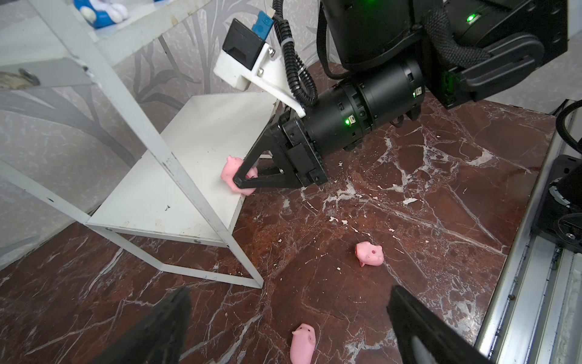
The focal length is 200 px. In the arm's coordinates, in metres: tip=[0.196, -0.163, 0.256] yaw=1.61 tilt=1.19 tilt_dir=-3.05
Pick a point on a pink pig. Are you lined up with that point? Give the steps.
Pink pig: at (368, 253)
Going straight down, the gripper lands at: (314, 347)
Error right in the image ≈ 0.096 m
Error up in the image ≈ 0.107 m
Image right, in the arm's axes = (cos(yaw), sin(yaw)) = (cos(1.61), sin(1.61)) = (-0.039, 0.999)
Image up, in the arm's axes = (-sin(yaw), cos(yaw)) = (-0.999, -0.039)
Move = error right × image right + error up × image up = 0.096 × (-0.039, 0.999) + 0.107 × (-0.999, -0.039) = (-0.111, 0.092) m
Target = tip + move = (0.196, -0.163) + (-0.111, 0.092) = (0.085, -0.071) m
Distance to move = √((-0.111)² + 0.092²) = 0.144 m
Lined up (within 0.02 m)? 0.144 ≥ 0.02, so no
